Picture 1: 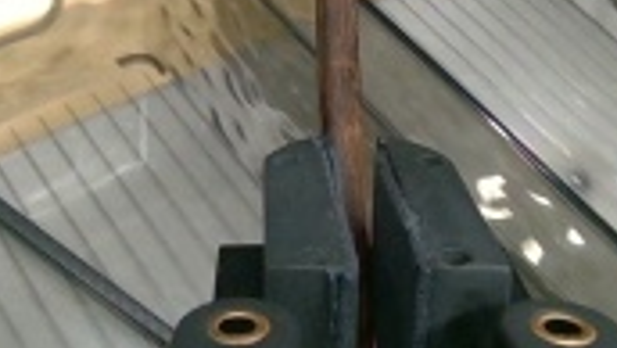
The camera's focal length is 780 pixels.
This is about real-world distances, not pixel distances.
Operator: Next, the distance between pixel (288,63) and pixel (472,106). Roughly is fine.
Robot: The segment joining pixel (288,63) and pixel (472,106) has a length of 0.05 m.
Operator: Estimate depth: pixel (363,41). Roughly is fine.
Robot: The distance between the lens and pixel (363,41) is 0.22 m.
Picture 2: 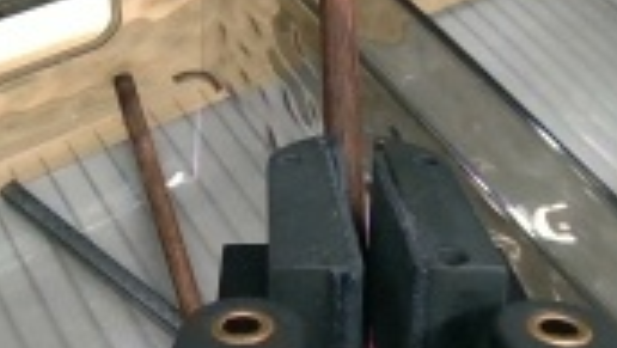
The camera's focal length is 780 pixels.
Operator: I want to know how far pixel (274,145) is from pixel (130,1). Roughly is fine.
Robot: The direct distance between pixel (274,145) and pixel (130,1) works out to 0.07 m.
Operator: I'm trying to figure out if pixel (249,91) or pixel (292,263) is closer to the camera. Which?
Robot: When pixel (249,91) and pixel (292,263) are compared by distance to the camera, the closer is pixel (292,263).
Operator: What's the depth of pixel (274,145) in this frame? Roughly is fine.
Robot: Seen from the camera, pixel (274,145) lies at a depth of 0.26 m.
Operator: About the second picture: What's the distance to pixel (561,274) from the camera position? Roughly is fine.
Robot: Pixel (561,274) lies at roughly 0.17 m from the camera.
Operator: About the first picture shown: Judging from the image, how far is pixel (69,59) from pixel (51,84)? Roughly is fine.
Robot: Pixel (69,59) and pixel (51,84) are 0.01 m apart.
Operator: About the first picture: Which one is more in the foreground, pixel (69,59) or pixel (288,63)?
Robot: Of pixel (69,59) and pixel (288,63), the camera is closer to pixel (288,63).
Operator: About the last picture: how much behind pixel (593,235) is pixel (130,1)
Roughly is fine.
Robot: Along the optical axis, pixel (130,1) is offset behind pixel (593,235) by 0.05 m.
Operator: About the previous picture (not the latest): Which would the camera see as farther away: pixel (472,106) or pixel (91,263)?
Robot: Depth comparison of pixel (472,106) and pixel (91,263): the farther is pixel (91,263).
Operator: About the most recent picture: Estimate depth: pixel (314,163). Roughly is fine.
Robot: The z-distance from the camera to pixel (314,163) is 0.10 m.
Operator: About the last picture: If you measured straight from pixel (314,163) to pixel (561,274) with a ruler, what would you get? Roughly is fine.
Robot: The direct distance between pixel (314,163) and pixel (561,274) works out to 0.09 m.
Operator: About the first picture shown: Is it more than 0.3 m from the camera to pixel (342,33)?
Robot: Nope.
